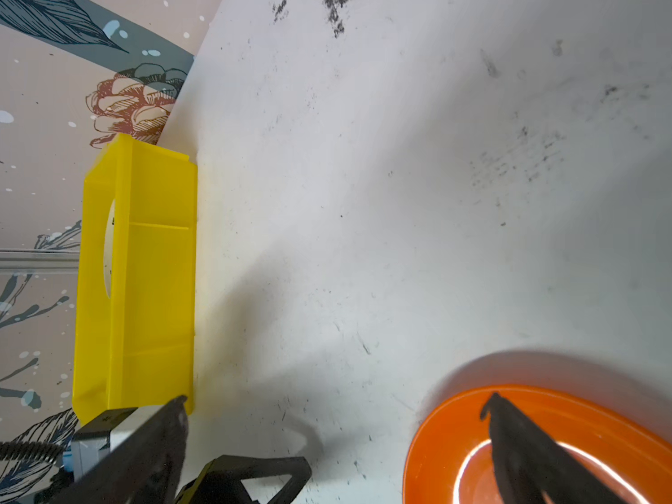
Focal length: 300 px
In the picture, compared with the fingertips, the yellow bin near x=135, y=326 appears higher.
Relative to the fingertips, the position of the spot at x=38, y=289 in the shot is higher.
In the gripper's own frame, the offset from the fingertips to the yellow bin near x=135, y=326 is 0.249m to the left, 0.161m down and 0.220m forward.
